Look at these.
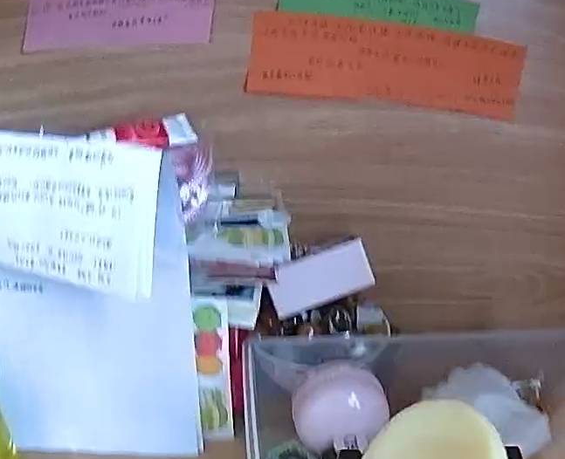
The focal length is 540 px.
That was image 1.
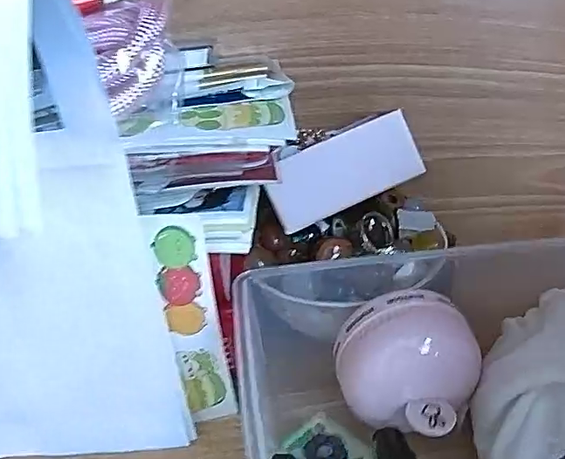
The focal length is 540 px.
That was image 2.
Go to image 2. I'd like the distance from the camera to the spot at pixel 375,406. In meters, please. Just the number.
0.204
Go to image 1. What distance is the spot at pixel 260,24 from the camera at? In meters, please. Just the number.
0.369
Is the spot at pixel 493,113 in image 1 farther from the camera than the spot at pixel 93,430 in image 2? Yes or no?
Yes
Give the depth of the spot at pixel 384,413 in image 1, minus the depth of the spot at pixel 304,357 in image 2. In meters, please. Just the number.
0.056
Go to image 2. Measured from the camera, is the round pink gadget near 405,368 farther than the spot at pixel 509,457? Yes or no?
Yes
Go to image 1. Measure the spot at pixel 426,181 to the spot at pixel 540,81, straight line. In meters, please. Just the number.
0.126
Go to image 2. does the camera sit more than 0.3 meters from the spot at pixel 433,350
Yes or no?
No
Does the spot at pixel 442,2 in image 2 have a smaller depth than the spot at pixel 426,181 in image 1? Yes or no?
Yes
